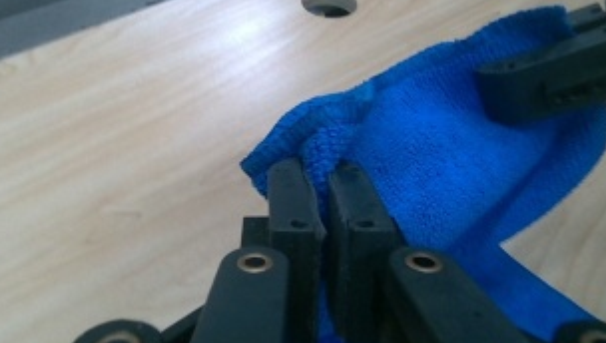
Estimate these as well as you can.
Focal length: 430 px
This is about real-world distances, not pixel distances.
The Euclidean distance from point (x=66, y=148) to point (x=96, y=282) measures 97 mm.
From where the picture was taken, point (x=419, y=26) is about 370 mm away.
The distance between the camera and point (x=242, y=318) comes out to 57 mm.
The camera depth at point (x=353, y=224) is 78 mm.
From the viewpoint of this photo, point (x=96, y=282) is 210 mm away.
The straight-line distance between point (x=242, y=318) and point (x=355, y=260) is 27 mm.
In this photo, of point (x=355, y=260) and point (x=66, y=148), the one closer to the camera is point (x=355, y=260).
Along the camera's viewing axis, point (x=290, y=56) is 333 mm out.
